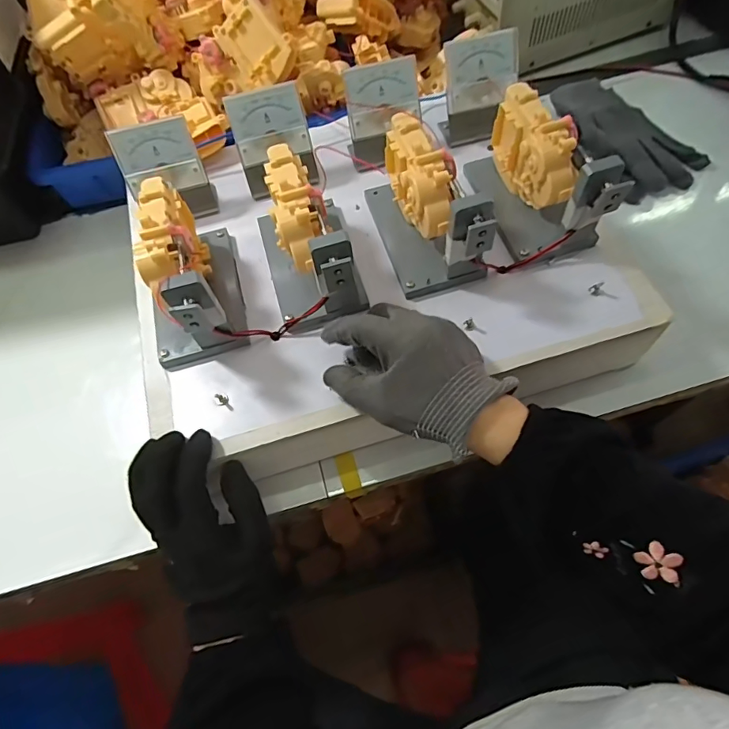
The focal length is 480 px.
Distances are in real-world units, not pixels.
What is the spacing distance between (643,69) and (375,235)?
469 millimetres

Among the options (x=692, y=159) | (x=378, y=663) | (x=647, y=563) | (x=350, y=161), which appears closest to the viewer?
(x=647, y=563)

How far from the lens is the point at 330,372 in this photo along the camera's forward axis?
1.089 feet

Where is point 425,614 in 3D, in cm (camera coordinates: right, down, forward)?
(12.9, 52.6, 100.3)

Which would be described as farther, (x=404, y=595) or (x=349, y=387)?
(x=404, y=595)

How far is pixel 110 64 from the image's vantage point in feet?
1.61

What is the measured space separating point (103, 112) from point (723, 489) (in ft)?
3.85

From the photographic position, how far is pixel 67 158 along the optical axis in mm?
546

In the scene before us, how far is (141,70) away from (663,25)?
64.1 centimetres

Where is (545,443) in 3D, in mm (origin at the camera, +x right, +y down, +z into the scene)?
(107, 47, 282)

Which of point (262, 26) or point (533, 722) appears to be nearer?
point (533, 722)

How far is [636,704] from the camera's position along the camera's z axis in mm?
247

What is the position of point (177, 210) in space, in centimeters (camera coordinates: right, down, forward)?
(-13.7, -11.3, 35.6)

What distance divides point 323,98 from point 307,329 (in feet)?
0.93

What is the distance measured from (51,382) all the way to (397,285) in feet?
1.70

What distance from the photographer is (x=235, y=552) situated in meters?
0.33

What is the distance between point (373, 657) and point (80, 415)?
765mm

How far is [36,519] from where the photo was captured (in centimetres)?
62.4

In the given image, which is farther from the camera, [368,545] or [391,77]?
[368,545]

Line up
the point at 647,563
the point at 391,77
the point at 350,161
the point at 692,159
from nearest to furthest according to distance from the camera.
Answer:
the point at 647,563 → the point at 391,77 → the point at 350,161 → the point at 692,159

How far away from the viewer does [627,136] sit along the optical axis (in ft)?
1.71

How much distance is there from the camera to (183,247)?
13.16 inches

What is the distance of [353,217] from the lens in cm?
43.3
